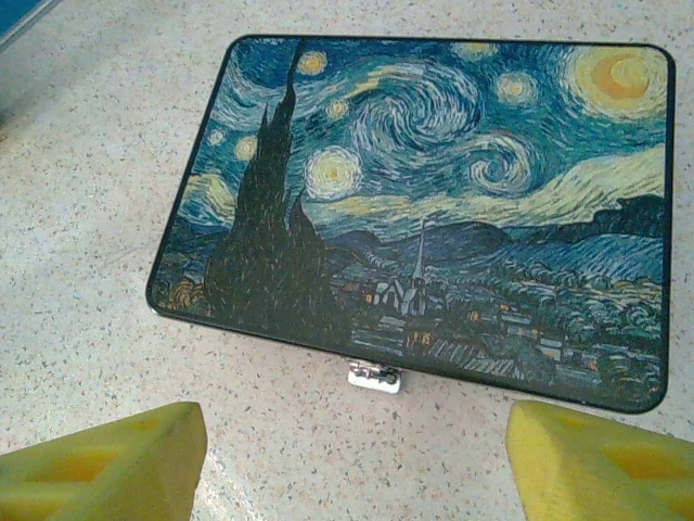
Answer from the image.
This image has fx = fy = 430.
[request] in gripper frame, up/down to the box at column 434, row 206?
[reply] up: 6 mm
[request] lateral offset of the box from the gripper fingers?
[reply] right: 39 mm
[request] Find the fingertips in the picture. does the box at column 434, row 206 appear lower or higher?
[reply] higher
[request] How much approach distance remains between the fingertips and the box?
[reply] 129 mm
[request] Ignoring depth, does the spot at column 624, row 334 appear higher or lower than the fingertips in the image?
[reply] higher
